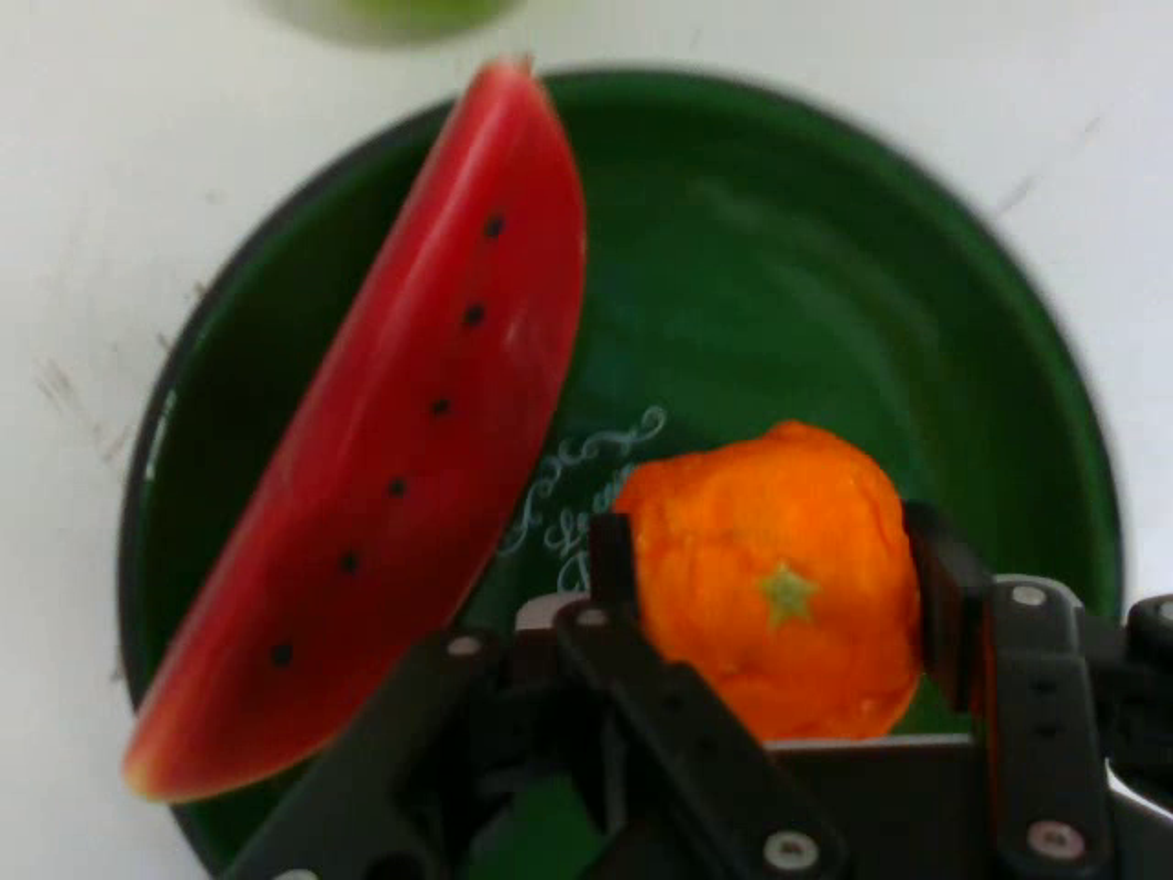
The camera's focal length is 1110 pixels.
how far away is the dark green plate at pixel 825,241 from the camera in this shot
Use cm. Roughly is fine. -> I'd say 26 cm.
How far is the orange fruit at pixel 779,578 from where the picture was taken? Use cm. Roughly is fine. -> The orange fruit at pixel 779,578 sits about 17 cm away.
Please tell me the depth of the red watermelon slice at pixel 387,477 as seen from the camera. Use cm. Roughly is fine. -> Somewhere near 21 cm.
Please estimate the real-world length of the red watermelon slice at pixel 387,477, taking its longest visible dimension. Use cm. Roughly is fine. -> Probably 14 cm.
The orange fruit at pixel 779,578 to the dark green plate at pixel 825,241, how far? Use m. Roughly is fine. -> 0.11 m or so.
